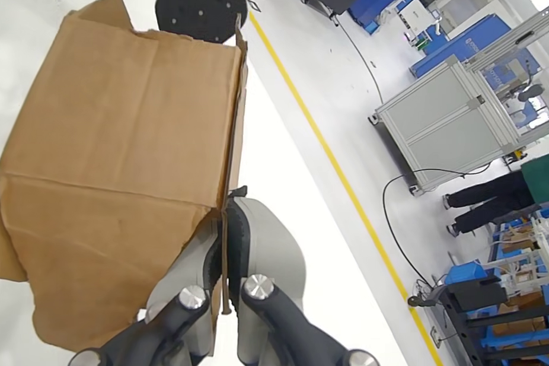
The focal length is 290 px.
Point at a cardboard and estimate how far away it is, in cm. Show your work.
Location: (124, 145)
Edges: (11, 133), (207, 216)
Span in pixels = sqrt((207 - 11)^2 + (216 - 133)^2) = 213 px
Real span: about 7.8 cm
Distance = focal length * real span / span in pixels = 290 * 7.8 / 213 = 10.6 cm
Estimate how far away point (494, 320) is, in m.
1.849
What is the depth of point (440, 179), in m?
2.719
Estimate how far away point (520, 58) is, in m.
2.327
